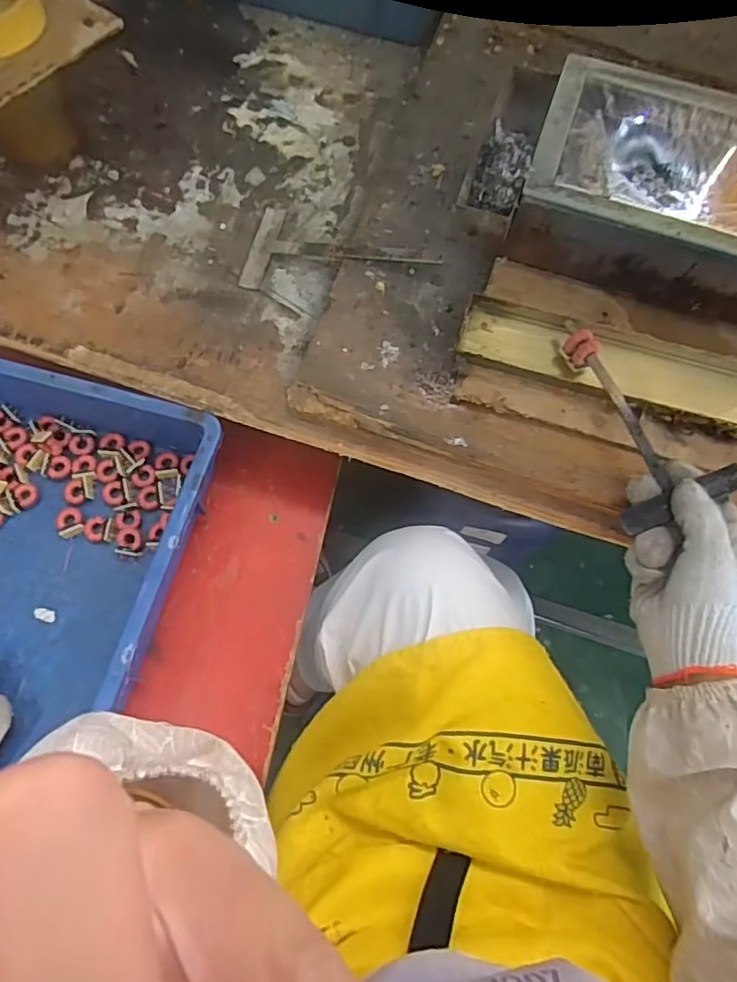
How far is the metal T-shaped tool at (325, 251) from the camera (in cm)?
53.2
